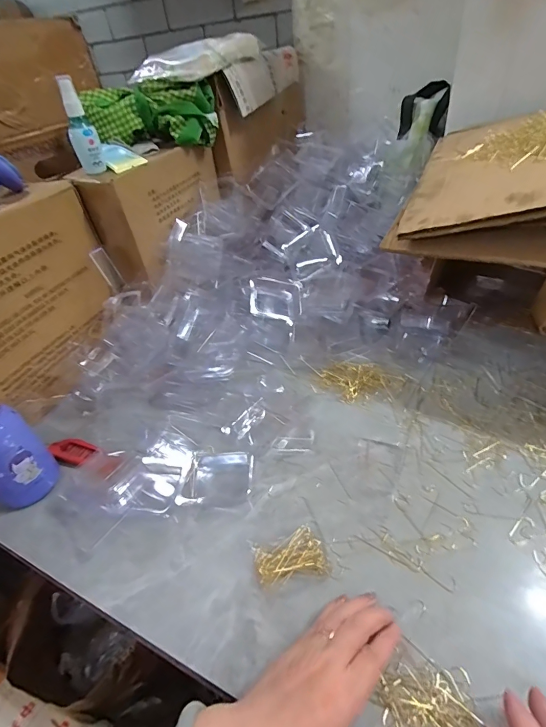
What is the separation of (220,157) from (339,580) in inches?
30.14

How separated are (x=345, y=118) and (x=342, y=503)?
0.922 m

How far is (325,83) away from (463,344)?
0.729 m

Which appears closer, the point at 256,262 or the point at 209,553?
the point at 209,553

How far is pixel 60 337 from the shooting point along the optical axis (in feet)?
1.982

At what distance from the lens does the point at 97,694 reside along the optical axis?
54.8 cm

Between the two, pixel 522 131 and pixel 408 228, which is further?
pixel 522 131

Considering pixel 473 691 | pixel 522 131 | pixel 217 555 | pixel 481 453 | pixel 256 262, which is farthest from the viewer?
pixel 256 262

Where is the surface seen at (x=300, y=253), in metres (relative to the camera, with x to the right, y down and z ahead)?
(0.050, -0.199, 0.695)

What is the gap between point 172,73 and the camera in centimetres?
63.3

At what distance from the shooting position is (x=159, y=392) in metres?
0.564

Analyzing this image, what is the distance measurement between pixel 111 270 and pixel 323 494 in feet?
1.576

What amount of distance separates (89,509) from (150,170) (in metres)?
0.523

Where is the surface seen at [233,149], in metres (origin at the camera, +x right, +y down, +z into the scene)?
(-0.077, -0.422, 0.754)

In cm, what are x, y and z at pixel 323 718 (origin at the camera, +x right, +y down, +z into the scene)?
(3.5, 24.4, 26.3)

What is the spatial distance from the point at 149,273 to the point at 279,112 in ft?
1.713

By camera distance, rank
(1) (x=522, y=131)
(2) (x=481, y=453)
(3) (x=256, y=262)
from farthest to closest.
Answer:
(3) (x=256, y=262), (1) (x=522, y=131), (2) (x=481, y=453)

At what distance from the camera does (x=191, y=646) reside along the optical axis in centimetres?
34.8

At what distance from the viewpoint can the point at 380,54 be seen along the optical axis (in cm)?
83.9

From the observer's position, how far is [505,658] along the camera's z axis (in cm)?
31.7

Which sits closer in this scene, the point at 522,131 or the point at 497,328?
the point at 522,131

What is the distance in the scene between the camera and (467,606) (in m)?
0.345

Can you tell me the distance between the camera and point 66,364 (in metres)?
0.613
